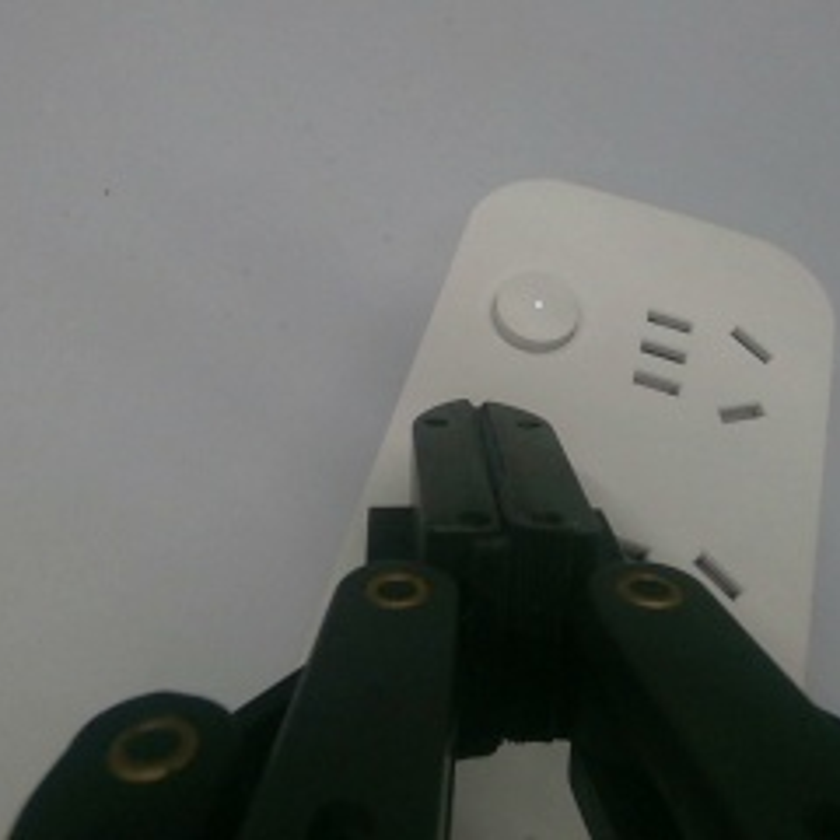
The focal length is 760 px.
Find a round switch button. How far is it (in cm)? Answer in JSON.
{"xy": [533, 313], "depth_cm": 12.4}
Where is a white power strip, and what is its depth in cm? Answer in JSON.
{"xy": [680, 460], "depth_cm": 11.6}
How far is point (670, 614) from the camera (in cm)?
6.9
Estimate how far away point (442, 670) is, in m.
0.06
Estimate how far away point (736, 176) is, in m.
0.18
